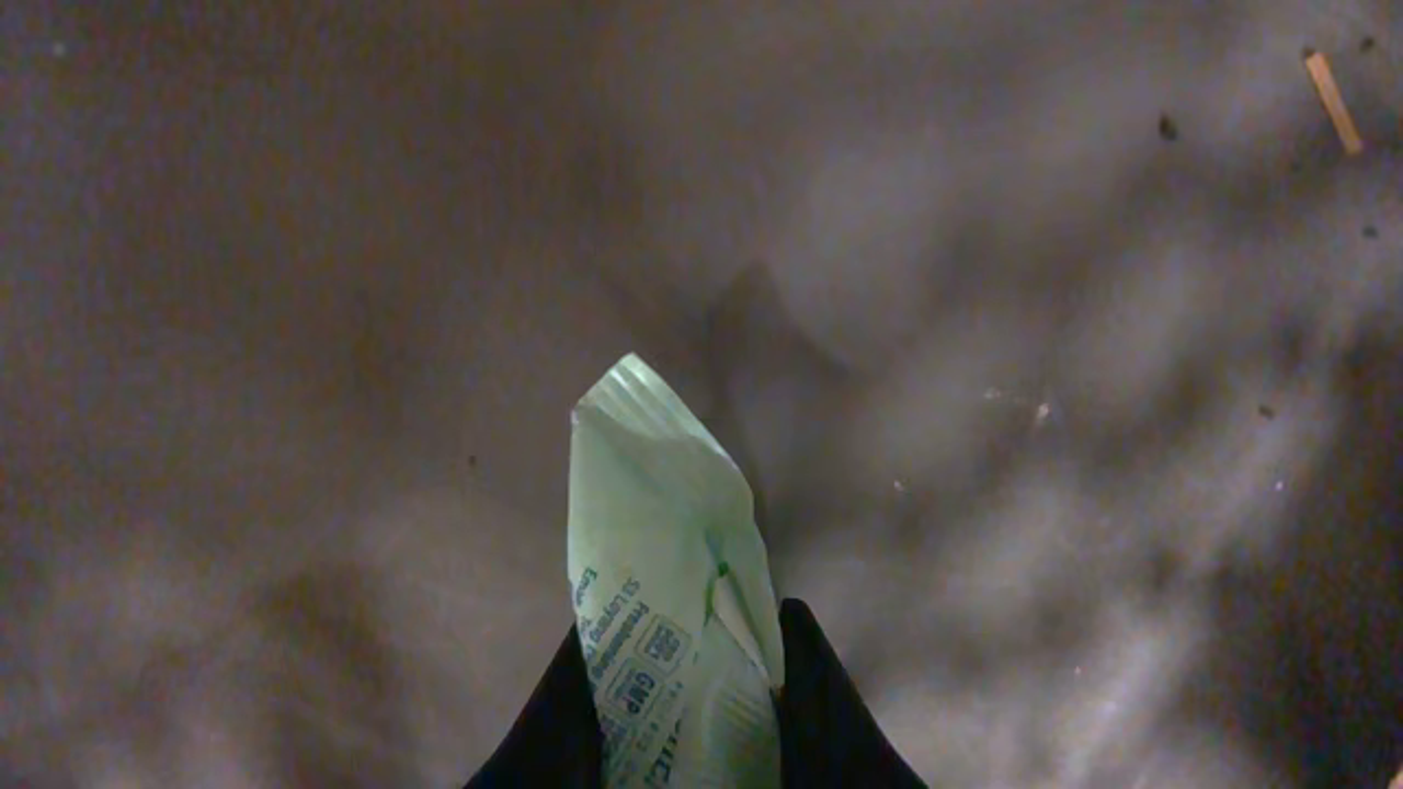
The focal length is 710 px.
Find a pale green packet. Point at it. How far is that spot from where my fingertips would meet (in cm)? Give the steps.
Where the fingertips would meet: pixel (696, 647), depth ~ 9.5 cm
Pale green packet: pixel (669, 566), depth ~ 7.6 cm
Ahead = object depth - fingertip depth = 7.6 - 9.5 = -1.9 cm
Right of the fingertips ~ -0.3 cm
Down from the fingertips ~ -1.5 cm
Straight-line distance = sqrt(ahead**2 + right**2 + down**2) = sqrt((-1.9)**2 + (-0.3)**2 + (-1.5)**2) = 2.4 cm
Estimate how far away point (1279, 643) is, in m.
0.104
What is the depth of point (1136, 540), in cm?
10.2
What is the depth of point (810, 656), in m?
0.080
